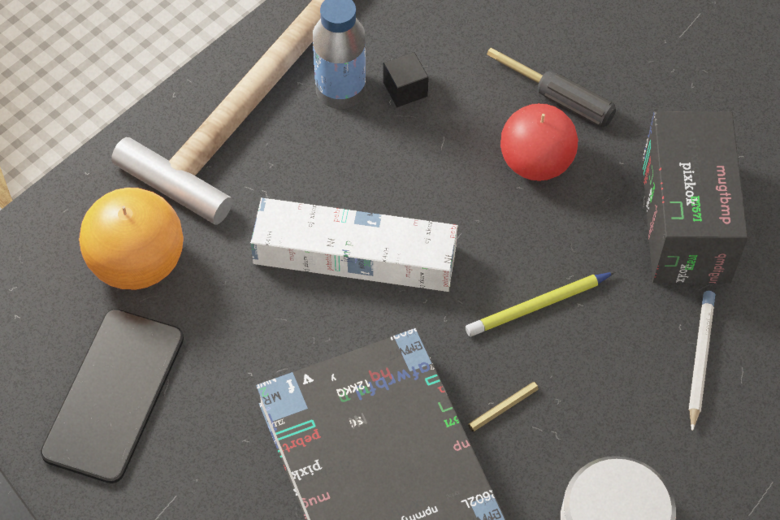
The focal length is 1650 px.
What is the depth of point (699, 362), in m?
1.33
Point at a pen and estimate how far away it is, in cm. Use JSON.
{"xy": [535, 304], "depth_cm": 136.0}
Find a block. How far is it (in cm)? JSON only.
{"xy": [405, 80], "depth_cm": 144.9}
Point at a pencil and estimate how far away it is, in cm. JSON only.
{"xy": [701, 356], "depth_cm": 133.7}
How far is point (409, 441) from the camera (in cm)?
127.0
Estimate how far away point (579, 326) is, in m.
1.36
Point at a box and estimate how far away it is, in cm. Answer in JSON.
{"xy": [354, 244], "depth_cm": 135.7}
